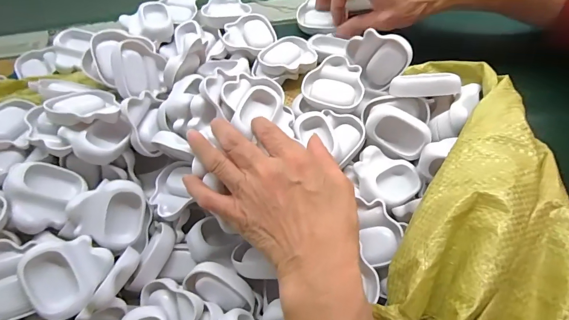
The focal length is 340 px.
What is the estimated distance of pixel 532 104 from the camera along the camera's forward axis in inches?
15.29

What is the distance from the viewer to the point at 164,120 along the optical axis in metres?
0.34

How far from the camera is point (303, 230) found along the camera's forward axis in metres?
0.24

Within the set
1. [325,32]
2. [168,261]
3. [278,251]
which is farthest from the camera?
[325,32]

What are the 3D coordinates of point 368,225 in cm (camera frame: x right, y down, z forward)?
(7.5, 5.9, 30.2)

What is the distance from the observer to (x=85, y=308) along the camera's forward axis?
0.26 metres

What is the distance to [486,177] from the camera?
23.2cm

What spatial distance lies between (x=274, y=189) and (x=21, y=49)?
45.6 cm

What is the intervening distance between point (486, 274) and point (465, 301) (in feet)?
0.07

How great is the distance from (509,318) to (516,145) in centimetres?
11.8

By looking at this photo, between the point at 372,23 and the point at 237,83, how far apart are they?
0.17 m

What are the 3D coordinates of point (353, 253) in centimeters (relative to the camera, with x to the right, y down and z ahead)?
(4.7, 6.4, 23.1)

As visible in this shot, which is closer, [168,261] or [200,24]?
[168,261]

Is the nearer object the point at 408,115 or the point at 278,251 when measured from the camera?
the point at 278,251

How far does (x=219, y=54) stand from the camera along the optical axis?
413 millimetres

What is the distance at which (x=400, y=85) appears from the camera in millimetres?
316

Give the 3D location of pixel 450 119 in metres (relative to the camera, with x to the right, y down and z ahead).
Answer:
(0.154, -0.037, 0.313)

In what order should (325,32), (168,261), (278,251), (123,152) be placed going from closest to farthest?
1. (278,251)
2. (168,261)
3. (123,152)
4. (325,32)

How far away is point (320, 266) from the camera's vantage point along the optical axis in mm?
223

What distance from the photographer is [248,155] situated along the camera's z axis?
0.26 metres

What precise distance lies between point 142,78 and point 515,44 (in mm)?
422

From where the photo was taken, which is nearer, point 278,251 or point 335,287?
point 335,287

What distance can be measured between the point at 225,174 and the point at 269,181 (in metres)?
0.04
